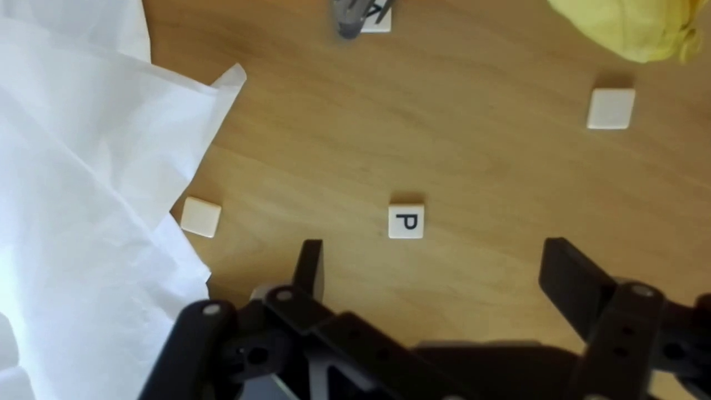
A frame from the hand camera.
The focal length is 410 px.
<question>Depth estimate for the blank tile near (611, 108), please.</question>
<answer>7.6 inches</answer>
<question>Work out how far point (39, 69) is from the blank tile near (611, 108).</question>
<answer>10.2 inches</answer>
<question>Could you estimate how far the lettered tile near (379, 16) is from the camera?</question>
<answer>7.1 inches</answer>
<question>Which is nearer in depth, point (39, 69) or the yellow banana bag near (628, 28)?</question>
<answer>the yellow banana bag near (628, 28)</answer>
<question>Does the camera see point (461, 89) from a shorter distance than point (676, 311)? Answer yes or no.</question>
<answer>no</answer>
<question>How far is the yellow banana bag near (628, 28) away from the lettered tile near (379, 16)?</question>
<answer>3.8 inches</answer>
<question>How far away from the viewer does point (686, 145) sit?</question>
<answer>7.9 inches</answer>
